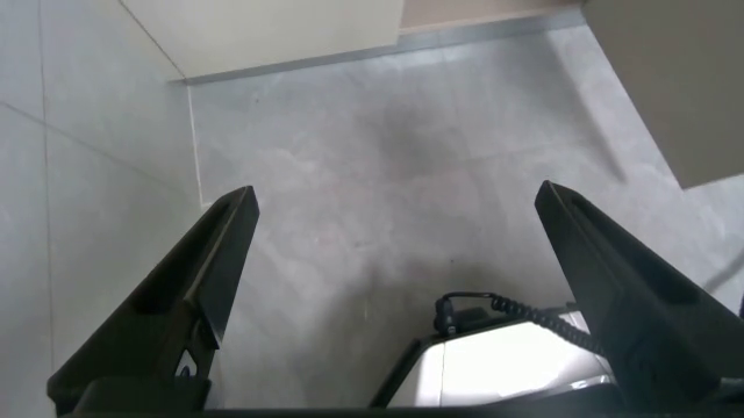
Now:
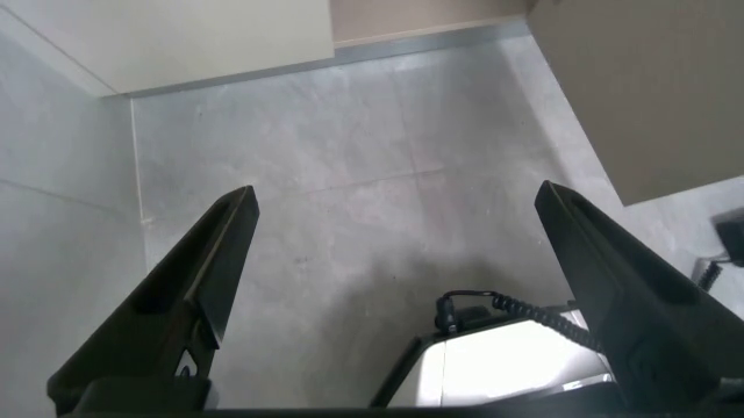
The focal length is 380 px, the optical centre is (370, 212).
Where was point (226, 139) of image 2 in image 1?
[282, 126]
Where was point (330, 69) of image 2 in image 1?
[383, 58]
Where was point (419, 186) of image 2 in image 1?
[473, 172]
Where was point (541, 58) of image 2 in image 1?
[588, 48]
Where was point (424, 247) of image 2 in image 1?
[480, 232]
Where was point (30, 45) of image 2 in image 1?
[119, 27]
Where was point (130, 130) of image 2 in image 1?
[190, 116]
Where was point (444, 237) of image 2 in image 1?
[499, 222]
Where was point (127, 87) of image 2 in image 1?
[193, 72]
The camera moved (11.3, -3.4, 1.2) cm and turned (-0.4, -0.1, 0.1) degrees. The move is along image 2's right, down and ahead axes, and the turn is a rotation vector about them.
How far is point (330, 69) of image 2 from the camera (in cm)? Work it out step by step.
Same point in image 1: (383, 58)
Lens distortion: small
With the camera's turn undone = (383, 58) rotated by (0.4, 0.1, -0.1) degrees = (383, 55)
Parallax in x = 383 - 330 = 53 px
Pixels from centre = 383 - 370 = 13 px
Depth = (focal length * move right - pixels from centre * move ahead) / parallax = (380 * 11.3 - 13 * 1.2) / 53 = (4294 - 15.6) / 53 = 4278.4 / 53 = 80.7 cm
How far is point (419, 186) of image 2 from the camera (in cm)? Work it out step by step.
Same point in image 1: (473, 172)
Lens distortion: small
With the camera's turn undone = (473, 172) rotated by (0.4, 0.1, -0.1) degrees = (474, 169)
Parallax in x = 474 - 419 = 55 px
Pixels from centre = 474 - 370 = 104 px
Depth = (focal length * move right - pixels from centre * move ahead) / parallax = (380 * 11.3 - 104 * 1.2) / 55 = (4294 - 124.8) / 55 = 4169.2 / 55 = 75.8 cm
